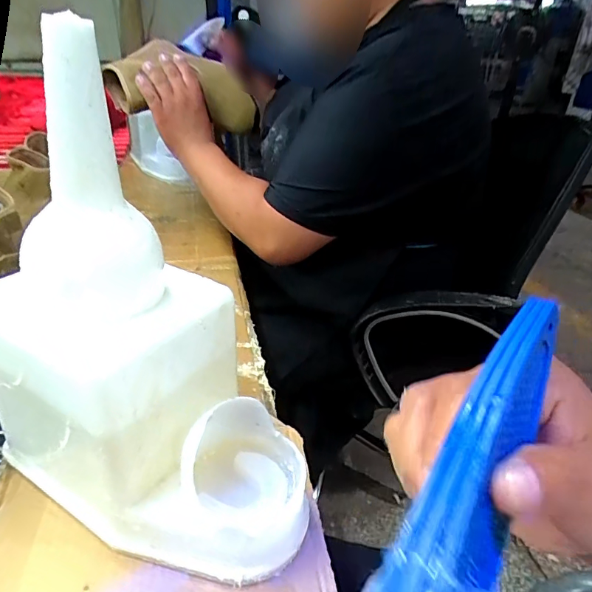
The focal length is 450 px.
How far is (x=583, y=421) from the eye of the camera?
0.173m

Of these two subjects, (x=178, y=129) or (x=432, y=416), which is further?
(x=178, y=129)

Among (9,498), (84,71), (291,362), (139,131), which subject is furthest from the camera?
(139,131)

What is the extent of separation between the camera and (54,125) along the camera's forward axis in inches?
10.27

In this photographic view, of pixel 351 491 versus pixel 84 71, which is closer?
pixel 84 71

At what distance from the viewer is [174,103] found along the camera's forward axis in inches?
27.22

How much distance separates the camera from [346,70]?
1.846 ft

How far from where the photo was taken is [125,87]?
69.7cm

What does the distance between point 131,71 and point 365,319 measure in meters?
0.535

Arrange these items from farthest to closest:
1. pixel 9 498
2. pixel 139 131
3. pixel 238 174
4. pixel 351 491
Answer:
pixel 351 491
pixel 139 131
pixel 238 174
pixel 9 498

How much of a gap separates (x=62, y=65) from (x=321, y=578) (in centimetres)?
35.4

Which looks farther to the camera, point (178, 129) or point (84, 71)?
point (178, 129)

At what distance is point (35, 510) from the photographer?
338mm

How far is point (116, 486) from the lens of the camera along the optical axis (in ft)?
0.954

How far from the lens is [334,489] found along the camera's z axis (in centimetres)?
117.8

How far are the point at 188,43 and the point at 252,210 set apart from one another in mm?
368

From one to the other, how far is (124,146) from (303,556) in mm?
1259

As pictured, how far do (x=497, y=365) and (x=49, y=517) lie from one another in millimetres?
337

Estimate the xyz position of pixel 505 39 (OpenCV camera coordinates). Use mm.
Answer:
(952, -1166, 2054)

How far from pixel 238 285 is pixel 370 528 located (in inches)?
31.11

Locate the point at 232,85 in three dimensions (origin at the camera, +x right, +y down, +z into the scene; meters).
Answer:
(-0.098, -0.321, 0.692)

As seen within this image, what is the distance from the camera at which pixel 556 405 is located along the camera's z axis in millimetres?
175

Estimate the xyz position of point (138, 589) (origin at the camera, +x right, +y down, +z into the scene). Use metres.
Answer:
(-0.104, 0.194, 0.298)
